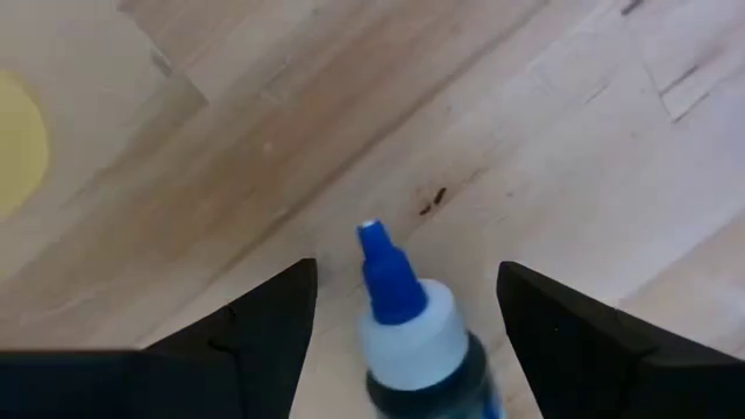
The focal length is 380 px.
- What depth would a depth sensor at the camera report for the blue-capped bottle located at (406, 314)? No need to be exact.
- 0.10 m
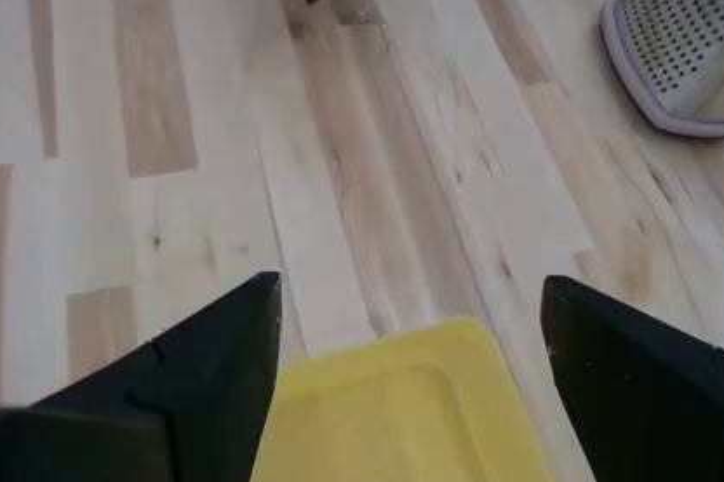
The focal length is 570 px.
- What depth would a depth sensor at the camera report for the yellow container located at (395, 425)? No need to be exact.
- 0.33 m
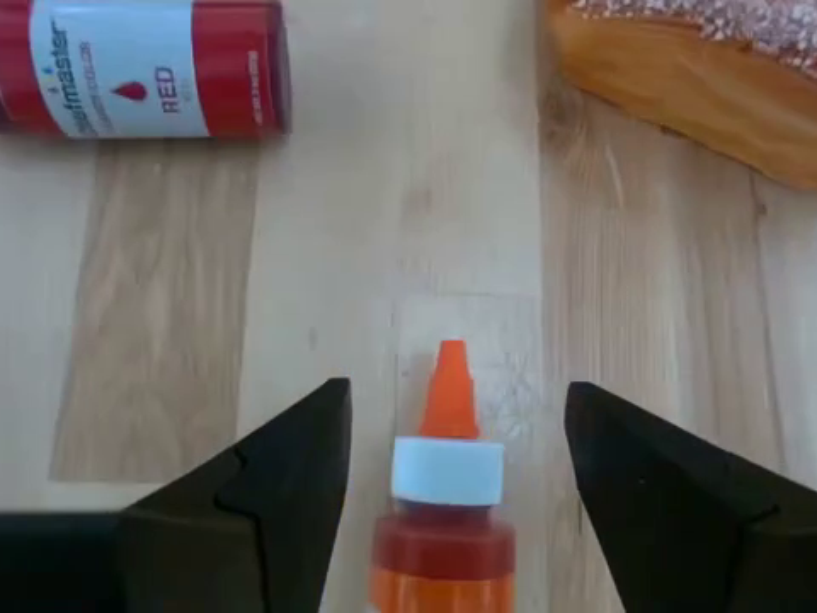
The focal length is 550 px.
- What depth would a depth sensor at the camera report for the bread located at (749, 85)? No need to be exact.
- 0.15 m
